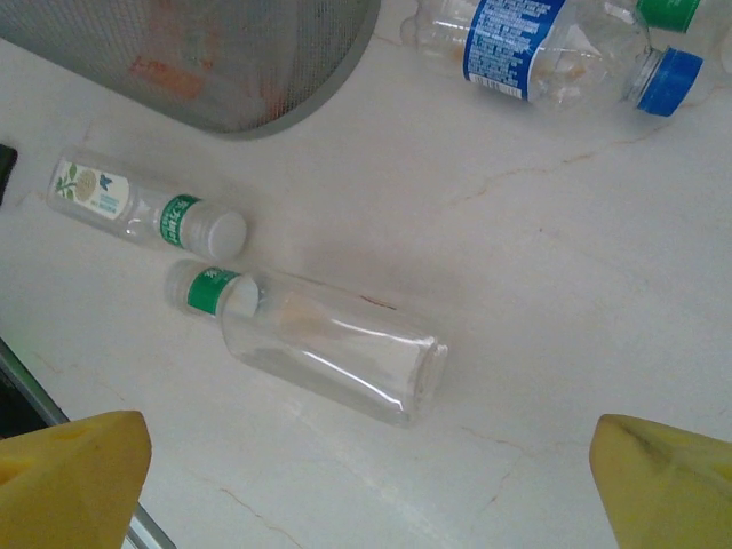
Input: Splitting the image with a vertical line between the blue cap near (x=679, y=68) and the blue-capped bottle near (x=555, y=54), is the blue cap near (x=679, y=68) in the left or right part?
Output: Right.
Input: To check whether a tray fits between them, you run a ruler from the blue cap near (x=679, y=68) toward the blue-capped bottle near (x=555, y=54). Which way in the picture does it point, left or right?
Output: Left.
